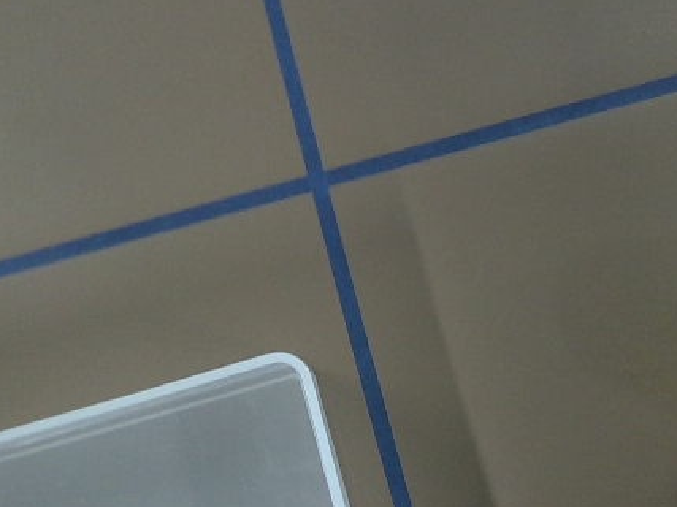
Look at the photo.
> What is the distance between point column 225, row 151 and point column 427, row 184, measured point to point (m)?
0.119
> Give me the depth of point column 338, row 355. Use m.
0.417
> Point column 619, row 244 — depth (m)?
0.415
